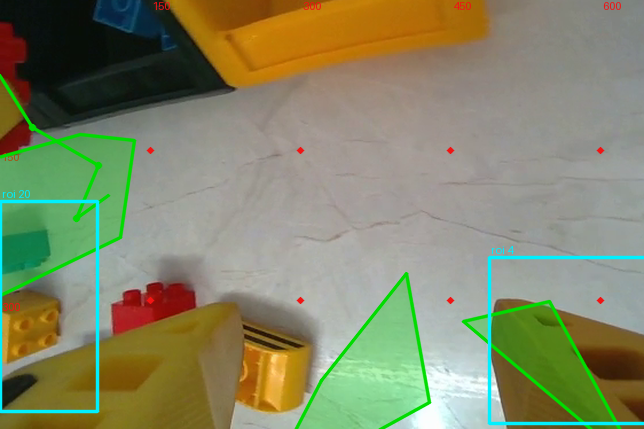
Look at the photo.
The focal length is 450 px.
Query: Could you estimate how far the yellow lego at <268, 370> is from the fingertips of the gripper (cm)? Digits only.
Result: 15.0
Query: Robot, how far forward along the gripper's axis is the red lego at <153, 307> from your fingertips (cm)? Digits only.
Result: 10.7
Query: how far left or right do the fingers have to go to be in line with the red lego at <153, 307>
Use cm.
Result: 10.9 left
